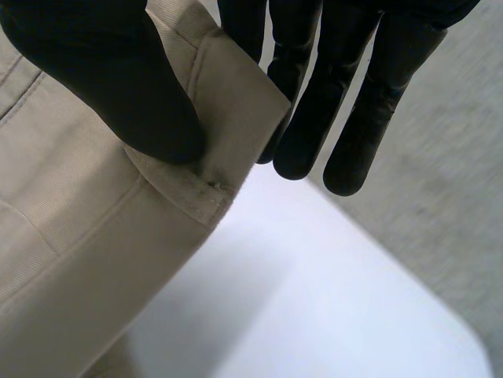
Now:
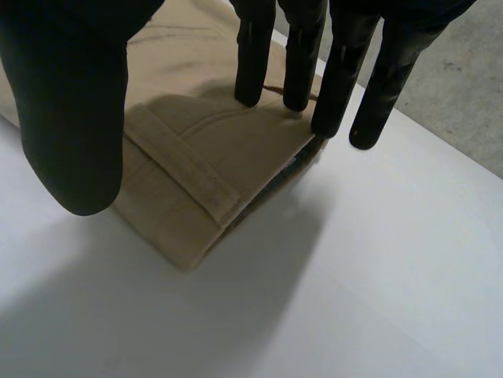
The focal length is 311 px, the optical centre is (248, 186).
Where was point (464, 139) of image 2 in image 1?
[433, 280]
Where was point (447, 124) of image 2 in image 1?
[418, 263]
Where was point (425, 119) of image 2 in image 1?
[398, 253]
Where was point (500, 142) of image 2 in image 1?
[466, 290]
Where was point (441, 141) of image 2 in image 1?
[410, 280]
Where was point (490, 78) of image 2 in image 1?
[457, 230]
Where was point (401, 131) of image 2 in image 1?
[369, 273]
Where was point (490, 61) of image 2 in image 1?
[458, 216]
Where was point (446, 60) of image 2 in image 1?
[419, 205]
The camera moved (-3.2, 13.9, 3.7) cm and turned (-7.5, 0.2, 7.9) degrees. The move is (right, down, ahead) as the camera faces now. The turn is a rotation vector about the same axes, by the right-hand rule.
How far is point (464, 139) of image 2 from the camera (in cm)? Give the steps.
Same point in image 1: (433, 280)
Lens distortion: small
With the camera's turn undone = (433, 280) rotated by (7.5, -0.2, -7.9) degrees = (435, 212)
Disparity in y = 212 - 139 = 73 px
Pixels from centre = 212 - 186 = 26 px
Depth = (focal length · move down - pixels from centre · move ahead) / disparity = (311 · 13.9 - 26 · 3.7) / 73 = (4322.9 - 96.2) / 73 = 4226.7 / 73 = 57.9 cm
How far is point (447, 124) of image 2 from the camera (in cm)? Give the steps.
Same point in image 1: (418, 263)
Lens distortion: small
With the camera's turn undone = (418, 263) rotated by (7.5, -0.2, -7.9) degrees = (419, 198)
Disparity in y = 198 - 124 = 74 px
Pixels from centre = 198 - 186 = 12 px
Depth = (focal length · move down - pixels from centre · move ahead) / disparity = (311 · 13.9 - 12 · 3.7) / 74 = (4322.9 - 44.4) / 74 = 4278.5 / 74 = 57.8 cm
